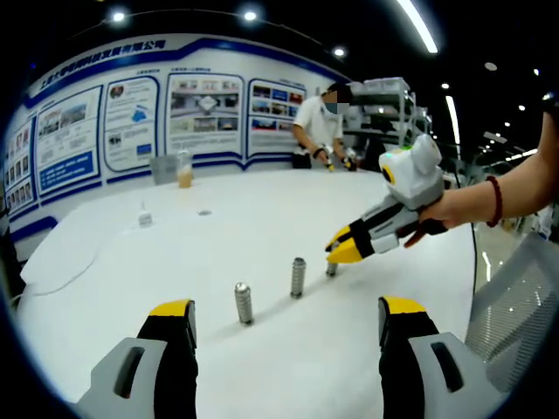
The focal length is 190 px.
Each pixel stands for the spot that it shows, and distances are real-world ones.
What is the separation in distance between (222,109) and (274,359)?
233.6 cm

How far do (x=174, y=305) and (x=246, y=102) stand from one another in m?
2.451

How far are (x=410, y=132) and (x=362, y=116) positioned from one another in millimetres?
1050

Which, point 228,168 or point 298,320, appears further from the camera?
point 228,168

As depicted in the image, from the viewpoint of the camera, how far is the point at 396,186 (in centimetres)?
19.1

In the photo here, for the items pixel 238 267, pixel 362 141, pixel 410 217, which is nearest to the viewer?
pixel 410 217

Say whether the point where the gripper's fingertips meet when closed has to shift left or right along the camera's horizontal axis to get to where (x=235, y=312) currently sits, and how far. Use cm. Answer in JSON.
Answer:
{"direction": "left", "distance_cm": 6.1}

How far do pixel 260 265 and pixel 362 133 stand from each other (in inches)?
100.25

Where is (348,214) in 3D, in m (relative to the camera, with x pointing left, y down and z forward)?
(-0.185, 0.001, 0.513)

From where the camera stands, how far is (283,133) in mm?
2469

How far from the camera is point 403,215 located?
0.186 m

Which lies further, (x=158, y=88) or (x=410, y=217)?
(x=158, y=88)

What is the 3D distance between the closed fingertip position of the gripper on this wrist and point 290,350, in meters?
0.085

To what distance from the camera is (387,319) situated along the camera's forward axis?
0.242 ft

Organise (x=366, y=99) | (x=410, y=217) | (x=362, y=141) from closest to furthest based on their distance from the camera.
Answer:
1. (x=410, y=217)
2. (x=366, y=99)
3. (x=362, y=141)

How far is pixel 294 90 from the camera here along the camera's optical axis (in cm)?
230.6

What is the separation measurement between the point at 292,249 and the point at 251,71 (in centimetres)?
248.4

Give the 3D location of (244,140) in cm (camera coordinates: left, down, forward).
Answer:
(50.4, -92.6, 219.1)

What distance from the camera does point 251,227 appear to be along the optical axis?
1.359ft

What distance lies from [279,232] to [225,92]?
2.173 m

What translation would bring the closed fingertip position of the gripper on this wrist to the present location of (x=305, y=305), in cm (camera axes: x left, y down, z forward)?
(-2.3, 5.5, 9.4)

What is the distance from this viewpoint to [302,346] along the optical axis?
0.500 feet

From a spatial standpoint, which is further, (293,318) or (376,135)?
(376,135)

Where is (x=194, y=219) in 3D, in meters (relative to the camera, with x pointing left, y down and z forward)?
(0.233, 0.015, 0.443)

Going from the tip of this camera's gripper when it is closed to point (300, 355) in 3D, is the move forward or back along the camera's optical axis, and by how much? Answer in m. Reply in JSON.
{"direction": "forward", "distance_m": 0.027}

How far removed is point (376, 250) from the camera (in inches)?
7.77

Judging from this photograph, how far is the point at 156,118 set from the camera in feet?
4.792
